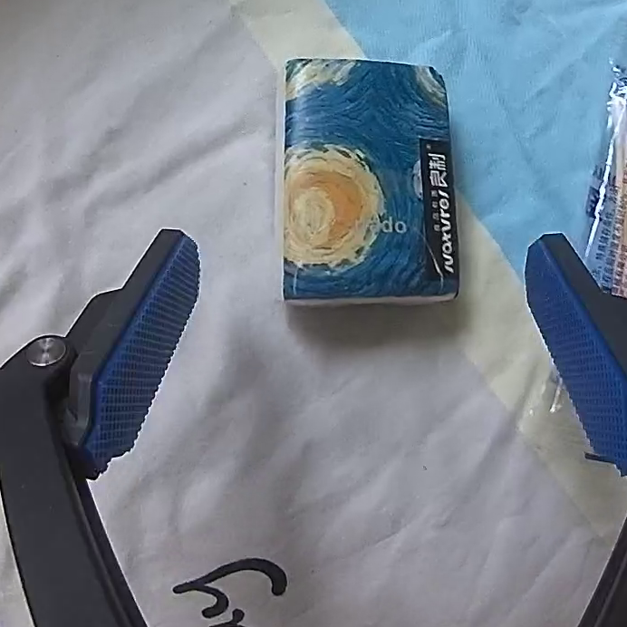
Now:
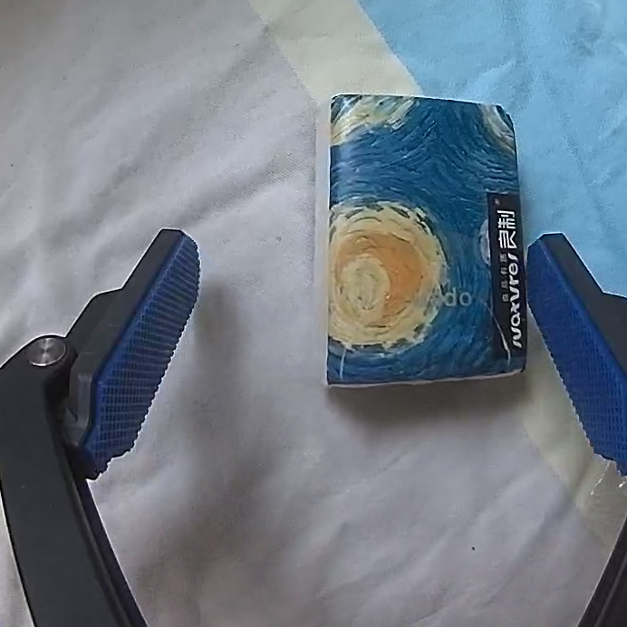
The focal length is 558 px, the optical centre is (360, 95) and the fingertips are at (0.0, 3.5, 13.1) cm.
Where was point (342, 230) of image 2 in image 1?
[294, 169]
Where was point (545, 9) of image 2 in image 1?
out of view
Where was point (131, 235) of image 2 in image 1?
[118, 188]
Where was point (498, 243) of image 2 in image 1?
[430, 181]
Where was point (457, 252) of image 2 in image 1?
[392, 187]
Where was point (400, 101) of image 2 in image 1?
[343, 63]
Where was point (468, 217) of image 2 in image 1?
[402, 157]
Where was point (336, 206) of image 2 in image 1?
[290, 149]
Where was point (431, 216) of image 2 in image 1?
[370, 156]
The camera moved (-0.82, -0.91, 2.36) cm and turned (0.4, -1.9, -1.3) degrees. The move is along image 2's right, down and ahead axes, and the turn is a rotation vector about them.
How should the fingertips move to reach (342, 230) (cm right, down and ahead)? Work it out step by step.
In image 1: (294, 169)
Lens distortion: small
Corrected for the turn = (294, 169) rotated by (-0.4, 1.9, 1.3) degrees = (311, 171)
Parallax in y = 171 − 230 = -59 px
Pixels from centre = 171 − 95 = 76 px
Depth = (focal length × move down − pixels from centre × move ahead) ÷ parallax = (558 × (-0.91) − 76 × 2.36) ÷ (-59) = (-507.78 − 179.36) ÷ (-59) = -687.14 ÷ (-59) = 11.6 cm
Right of the camera = (x − centre x) × depth ÷ focal length = (342 − 360) × 11.6 ÷ 558 = -0.4 cm
Down from the camera = (y − centre y) × depth ÷ focal length = (230 − 95) × 11.6 ÷ 558 = 2.8 cm
From the fingertips = (right, down, depth) − fingertips = (-0.4, 2.8, 11.6) − (0.0, 3.5, 13.1) = (-0.4, -0.7, -1.5) cm
Would the fingertips close on that exact spot? yes
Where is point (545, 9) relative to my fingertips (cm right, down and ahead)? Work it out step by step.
In image 1: out of view, so can't triangulate
Depth ≈ 16.1 cm
Right of the camera ≈ 5.6 cm
Down from the camera ≈ -2.6 cm
From the fingertips = (right, down, depth) − fingertips = (5.6, -2.6, 16.1) − (0.0, 3.5, 13.1) = (5.6, -6.1, 3.0) cm
Would the fingertips close on that exact spot? no
